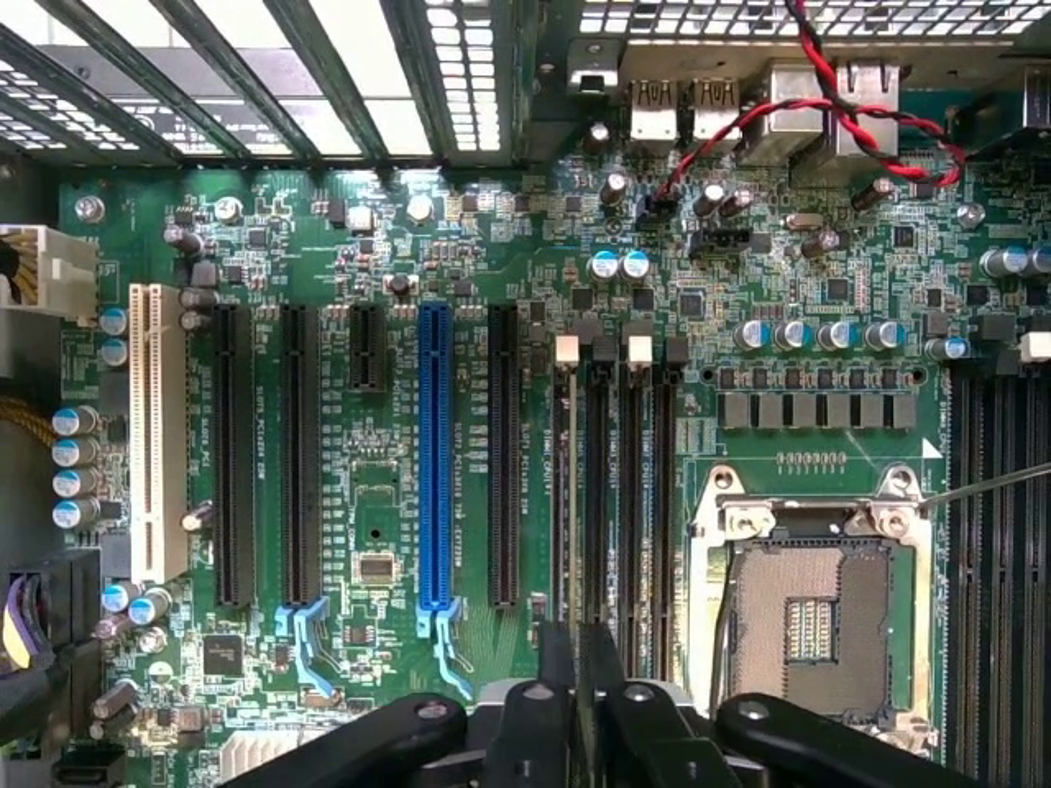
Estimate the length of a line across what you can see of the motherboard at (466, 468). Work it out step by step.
True span ≈ 27.0 cm
Endpoints: (65, 482), (949, 453)
Apparent span = √((949 − 65)² + (482 − 453)²) = 884 px
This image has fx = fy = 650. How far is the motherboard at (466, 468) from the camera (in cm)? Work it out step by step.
Distance from the camera = focal length × true span ÷ apparent span = 650 × 27.0 ÷ 884 = 19.9 cm
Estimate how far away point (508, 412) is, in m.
0.196
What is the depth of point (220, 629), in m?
0.199
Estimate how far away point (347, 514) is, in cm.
20.0
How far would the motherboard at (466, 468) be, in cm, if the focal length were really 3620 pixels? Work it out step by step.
Distance from the camera = focal length × true span ÷ apparent span = 3620 × 27.0 ÷ 884 = 110.6 cm
